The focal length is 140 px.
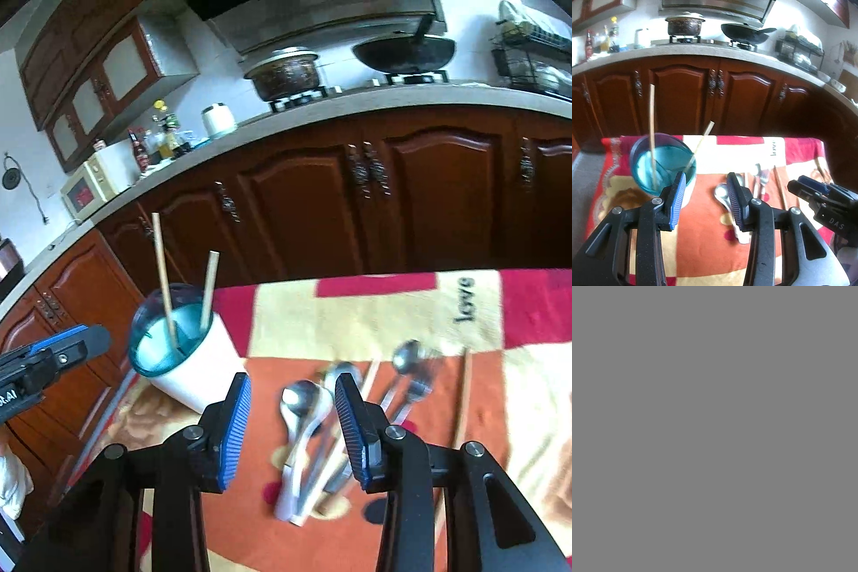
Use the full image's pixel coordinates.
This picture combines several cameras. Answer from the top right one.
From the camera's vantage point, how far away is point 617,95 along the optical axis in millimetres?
598

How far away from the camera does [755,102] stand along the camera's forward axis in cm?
77.5

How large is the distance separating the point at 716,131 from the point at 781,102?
478 millimetres

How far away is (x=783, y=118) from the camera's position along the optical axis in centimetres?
87.7

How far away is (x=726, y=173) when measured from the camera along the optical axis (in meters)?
0.38

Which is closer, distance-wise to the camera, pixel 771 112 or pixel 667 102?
pixel 667 102

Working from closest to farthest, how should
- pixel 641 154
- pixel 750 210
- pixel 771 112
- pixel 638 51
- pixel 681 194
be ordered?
pixel 750 210, pixel 681 194, pixel 641 154, pixel 638 51, pixel 771 112

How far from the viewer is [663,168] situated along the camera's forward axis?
259 mm

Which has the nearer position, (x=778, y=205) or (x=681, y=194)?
(x=681, y=194)

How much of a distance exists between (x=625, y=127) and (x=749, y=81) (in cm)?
82.1

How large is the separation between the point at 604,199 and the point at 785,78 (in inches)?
39.04

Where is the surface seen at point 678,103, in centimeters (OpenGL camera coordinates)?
(-20.4, 22.2, -71.4)

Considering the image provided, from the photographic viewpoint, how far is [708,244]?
0.749ft

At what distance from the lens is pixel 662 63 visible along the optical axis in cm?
54.7

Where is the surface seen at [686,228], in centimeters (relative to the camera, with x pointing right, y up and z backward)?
(-6.0, -18.7, -25.0)

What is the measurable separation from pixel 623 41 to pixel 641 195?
1288 millimetres

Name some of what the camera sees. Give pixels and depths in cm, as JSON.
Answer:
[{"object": "cabinets", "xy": [685, 97], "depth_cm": 69.7}, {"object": "pale grey counter", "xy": [707, 54], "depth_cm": 53.7}, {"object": "fork", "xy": [764, 178], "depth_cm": 37.8}]

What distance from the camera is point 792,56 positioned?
2.792ft
